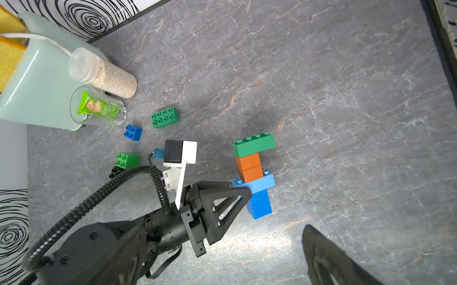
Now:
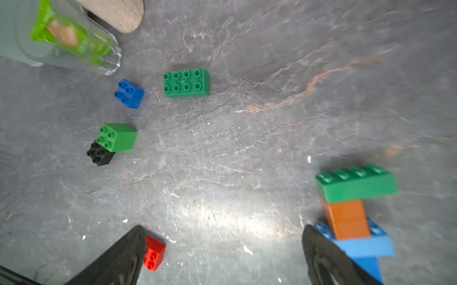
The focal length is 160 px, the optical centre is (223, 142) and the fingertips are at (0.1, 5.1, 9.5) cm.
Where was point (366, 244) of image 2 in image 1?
[261, 182]
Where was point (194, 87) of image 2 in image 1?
[169, 118]
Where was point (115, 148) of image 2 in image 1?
[127, 165]
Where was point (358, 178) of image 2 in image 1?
[256, 138]
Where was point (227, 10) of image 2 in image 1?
[182, 74]
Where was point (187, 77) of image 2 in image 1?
[164, 114]
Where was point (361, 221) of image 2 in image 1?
[259, 166]
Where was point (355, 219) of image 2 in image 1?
[255, 166]
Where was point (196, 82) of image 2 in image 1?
[170, 115]
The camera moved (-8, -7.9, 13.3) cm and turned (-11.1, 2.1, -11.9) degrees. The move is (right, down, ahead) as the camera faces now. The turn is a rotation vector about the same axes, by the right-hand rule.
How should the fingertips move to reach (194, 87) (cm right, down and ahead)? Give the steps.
Match in image 1: (169, 118)
Lens distortion: small
With the camera's turn undone = (169, 118) rotated by (11.1, -2.1, 11.9) degrees = (169, 72)
Disparity in x = 169 − 194 = -25 px
Pixels from centre = 169 − 223 = -54 px
Depth = (focal length × move right − pixels from centre × move ahead) / disparity = (160 × (-8) − (-54) × 13.3) / (-25) = (-1280 − (-718.2)) / (-25) = -561.8 / (-25) = 22.5 cm
Right of the camera ≈ -4.2 cm
Down from the camera ≈ -7.1 cm
From the fingertips = (right, down, depth) − fingertips = (-4.2, -7.1, 22.5) − (0.1, 5.1, 9.5) = (-4.3, -12.2, 13.0) cm
Would closing now pinch that exact spot? no
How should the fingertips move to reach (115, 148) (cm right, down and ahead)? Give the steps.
Match in image 1: (127, 165)
Lens distortion: small
With the camera's turn undone = (127, 165) rotated by (11.1, -2.1, 11.9) degrees = (119, 113)
Disparity in y = 113 − 148 = -35 px
Pixels from centre = 113 − 142 = -29 px
Depth = (focal length × move down − pixels from centre × move ahead) / disparity = (160 × (-7.9) − (-29) × 13.3) / (-35) = (-1264 − (-385.7)) / (-35) = -878.3 / (-35) = 25.1 cm
Right of the camera = (x − centre x) × depth / focal length = (115 − 223) × 25.1 / 160 = -16.9 cm
Down from the camera = (y − centre y) × depth / focal length = (148 − 142) × 25.1 / 160 = 0.9 cm
From the fingertips = (right, down, depth) − fingertips = (-16.9, 0.9, 25.1) − (0.1, 5.1, 9.5) = (-17.0, -4.2, 15.6) cm
Would closing now pinch that exact spot? no
